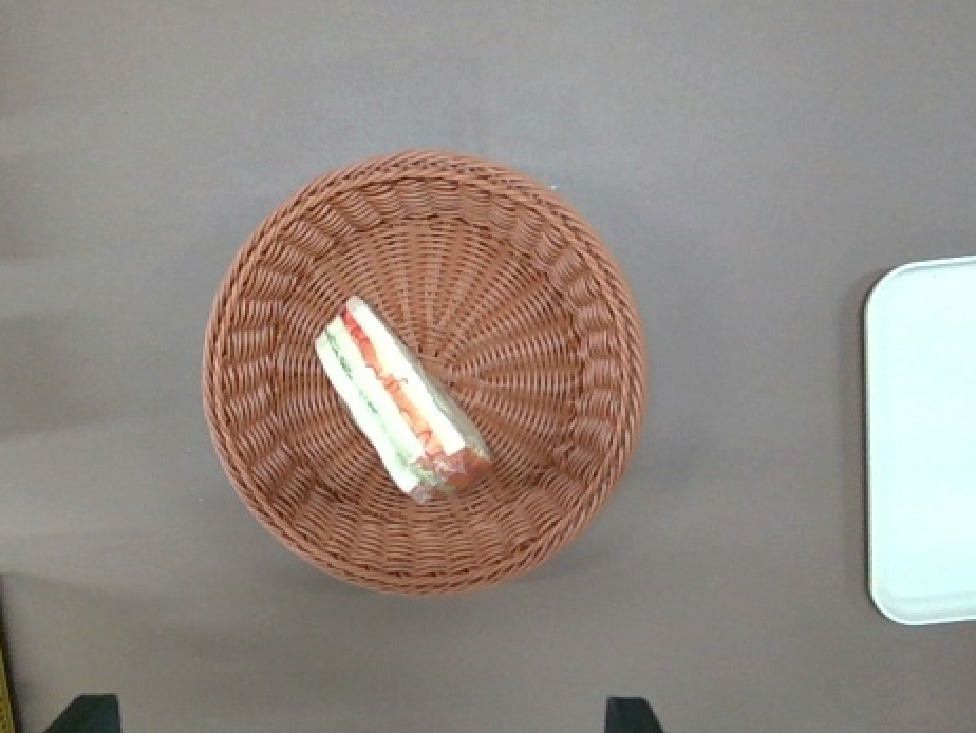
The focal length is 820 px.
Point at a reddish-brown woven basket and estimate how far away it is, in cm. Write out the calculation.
Pixel: (489, 275)
Endpoints: (425, 153), (425, 594)
Apparent span = 594 - 153 = 441 px
True span ~ 29.2 cm
Depth = focal length * true span / apparent span = 820 * 29.2 / 441 = 54.3 cm
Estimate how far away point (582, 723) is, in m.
0.641
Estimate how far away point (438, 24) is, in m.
0.550
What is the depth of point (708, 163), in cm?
55.9
